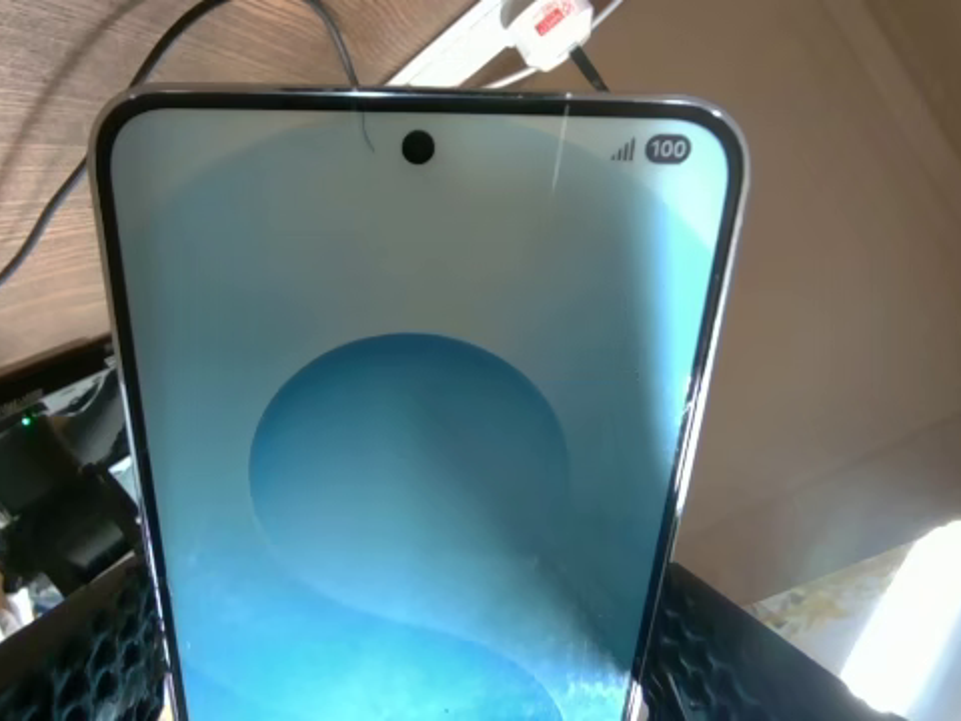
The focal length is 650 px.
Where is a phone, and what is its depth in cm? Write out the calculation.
Location: (417, 267)
Endpoints: (127, 404), (701, 404)
Span in the image = 701 − 127 = 574 px
Physical span ≈ 7.0 cm
Distance = focal length × physical span ÷ span in the image = 650 × 7.0 ÷ 574 = 7.9 cm
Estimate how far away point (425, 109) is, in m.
0.068
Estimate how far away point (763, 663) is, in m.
0.064
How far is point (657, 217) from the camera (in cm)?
7.1
